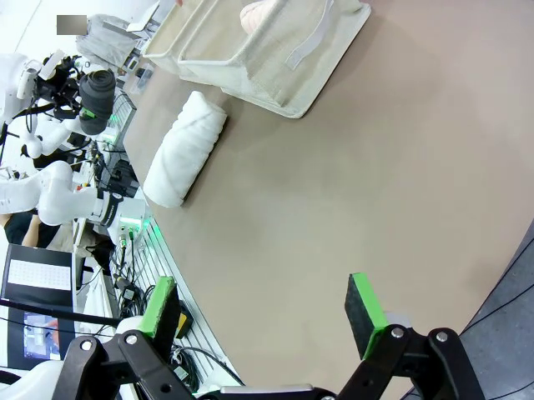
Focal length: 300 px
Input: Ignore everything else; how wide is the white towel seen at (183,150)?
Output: 9.0cm wide.
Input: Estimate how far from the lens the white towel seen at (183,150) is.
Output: It's roughly 51.4cm from the lens.
